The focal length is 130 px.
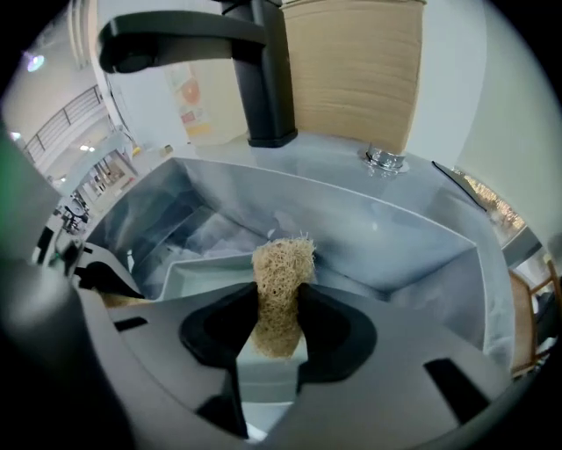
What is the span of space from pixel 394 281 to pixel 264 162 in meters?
0.180

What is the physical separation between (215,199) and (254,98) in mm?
170

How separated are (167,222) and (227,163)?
23.5 centimetres

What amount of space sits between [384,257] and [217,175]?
0.200 m

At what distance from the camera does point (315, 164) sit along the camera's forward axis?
102 millimetres

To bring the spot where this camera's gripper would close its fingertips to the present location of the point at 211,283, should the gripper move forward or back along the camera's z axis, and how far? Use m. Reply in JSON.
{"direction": "forward", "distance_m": 0.066}

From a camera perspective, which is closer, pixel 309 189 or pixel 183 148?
pixel 309 189

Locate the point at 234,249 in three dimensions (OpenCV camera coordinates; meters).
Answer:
(-0.080, 0.049, 0.214)

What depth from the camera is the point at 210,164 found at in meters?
0.145

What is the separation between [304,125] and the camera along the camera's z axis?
0.577 feet

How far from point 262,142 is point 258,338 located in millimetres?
193

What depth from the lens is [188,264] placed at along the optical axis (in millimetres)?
165

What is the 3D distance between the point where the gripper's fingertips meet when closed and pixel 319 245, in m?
0.066

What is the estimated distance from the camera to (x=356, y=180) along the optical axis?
8.4 centimetres

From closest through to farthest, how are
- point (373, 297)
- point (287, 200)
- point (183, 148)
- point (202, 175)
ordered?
point (287, 200), point (373, 297), point (202, 175), point (183, 148)

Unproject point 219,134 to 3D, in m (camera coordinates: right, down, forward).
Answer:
(-0.087, -0.120, 0.156)

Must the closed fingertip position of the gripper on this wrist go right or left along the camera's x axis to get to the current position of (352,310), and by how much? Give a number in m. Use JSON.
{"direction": "right", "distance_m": 0.041}

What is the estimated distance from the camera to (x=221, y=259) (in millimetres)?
164

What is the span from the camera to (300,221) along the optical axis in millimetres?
130

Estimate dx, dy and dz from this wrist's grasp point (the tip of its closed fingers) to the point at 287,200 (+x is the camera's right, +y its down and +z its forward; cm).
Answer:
(1.3, -7.1, 1.1)

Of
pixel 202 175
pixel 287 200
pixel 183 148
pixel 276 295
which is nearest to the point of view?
pixel 276 295

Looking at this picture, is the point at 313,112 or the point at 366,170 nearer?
the point at 366,170

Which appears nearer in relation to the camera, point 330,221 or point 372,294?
point 330,221

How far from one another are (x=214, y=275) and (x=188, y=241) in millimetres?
108

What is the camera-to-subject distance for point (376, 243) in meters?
0.092

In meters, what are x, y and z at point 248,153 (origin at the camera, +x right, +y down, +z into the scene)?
(-0.036, -0.073, 0.133)

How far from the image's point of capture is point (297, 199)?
110 millimetres
